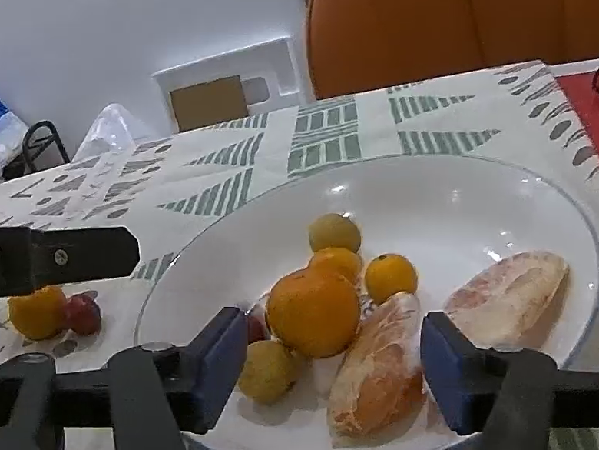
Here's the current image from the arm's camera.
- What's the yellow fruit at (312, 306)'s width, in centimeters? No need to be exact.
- About 4 centimeters across.
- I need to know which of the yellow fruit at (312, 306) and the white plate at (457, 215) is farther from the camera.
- The white plate is the more distant one.
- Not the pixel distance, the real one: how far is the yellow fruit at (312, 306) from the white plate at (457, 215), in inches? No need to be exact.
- Estimated: 4 inches.
